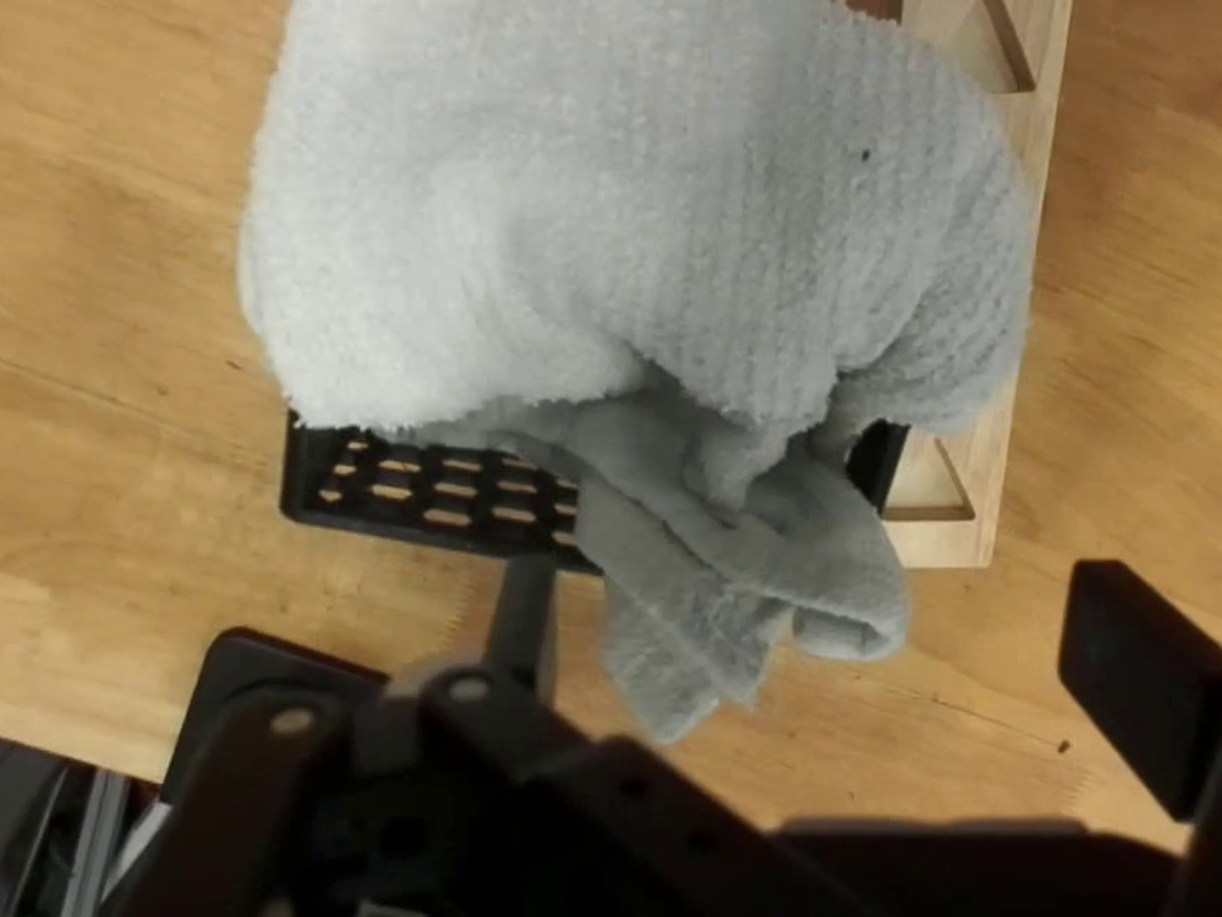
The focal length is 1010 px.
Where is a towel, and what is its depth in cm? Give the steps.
Location: (637, 245)
Opposite edges: (239, 245), (968, 416)
Apparent size = √((968 - 239)² + (416 - 245)²) = 749 px
Actual size ≈ 14.8 cm
Distance from the camera = focal length · actual size / apparent size = 1010 · 14.8 / 749 = 20.0 cm
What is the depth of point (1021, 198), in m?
0.20
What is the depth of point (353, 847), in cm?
11.1
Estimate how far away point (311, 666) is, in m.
0.38
